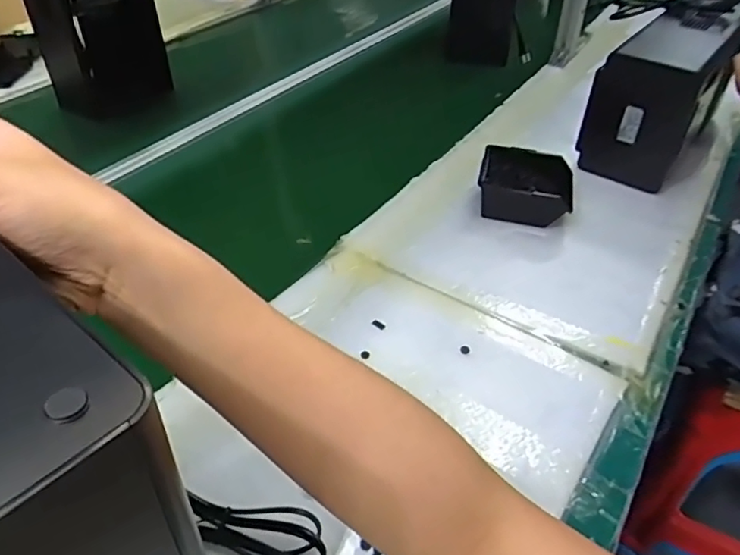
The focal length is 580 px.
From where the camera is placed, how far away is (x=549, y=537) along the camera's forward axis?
295 millimetres

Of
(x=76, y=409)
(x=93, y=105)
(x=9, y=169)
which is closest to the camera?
(x=76, y=409)

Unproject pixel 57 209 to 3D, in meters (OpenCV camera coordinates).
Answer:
(-0.125, -0.027, 0.231)

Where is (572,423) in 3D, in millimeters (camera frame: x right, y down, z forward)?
(201, 144, 573)

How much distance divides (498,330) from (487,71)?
0.905 metres

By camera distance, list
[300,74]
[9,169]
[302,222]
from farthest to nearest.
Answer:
[302,222], [300,74], [9,169]

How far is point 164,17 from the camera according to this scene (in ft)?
5.242

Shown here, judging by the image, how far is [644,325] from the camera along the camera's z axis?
688mm

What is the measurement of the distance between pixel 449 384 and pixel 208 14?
4.493 feet

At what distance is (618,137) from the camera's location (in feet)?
2.964

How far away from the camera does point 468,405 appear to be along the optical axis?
0.588m

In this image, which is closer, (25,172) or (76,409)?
(76,409)

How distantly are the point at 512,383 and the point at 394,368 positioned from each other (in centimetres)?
12.5

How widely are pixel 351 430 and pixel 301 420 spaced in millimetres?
25

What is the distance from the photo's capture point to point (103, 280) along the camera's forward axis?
0.249 metres

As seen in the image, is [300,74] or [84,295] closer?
[84,295]

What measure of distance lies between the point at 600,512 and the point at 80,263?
1.558ft

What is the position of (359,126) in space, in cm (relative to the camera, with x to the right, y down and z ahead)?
(-3.3, -45.4, 174.6)

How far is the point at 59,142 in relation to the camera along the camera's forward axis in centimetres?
116.7

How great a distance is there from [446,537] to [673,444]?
892 millimetres

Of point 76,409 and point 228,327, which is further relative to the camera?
point 228,327

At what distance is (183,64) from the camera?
142.2cm

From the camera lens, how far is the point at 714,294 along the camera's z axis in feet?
2.918
